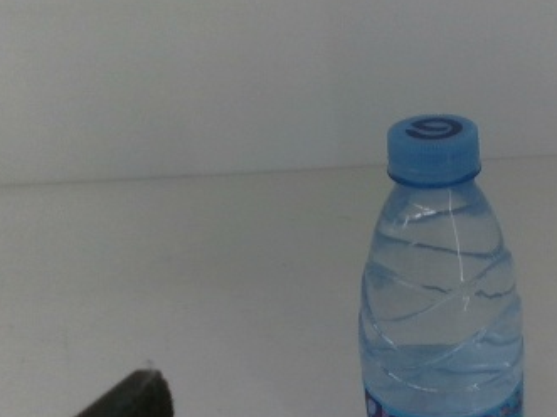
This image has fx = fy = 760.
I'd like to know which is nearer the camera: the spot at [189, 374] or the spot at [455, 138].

spot at [455, 138]

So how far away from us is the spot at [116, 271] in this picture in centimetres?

53.0

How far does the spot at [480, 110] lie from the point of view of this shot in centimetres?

61.3

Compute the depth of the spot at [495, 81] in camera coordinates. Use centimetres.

59.9

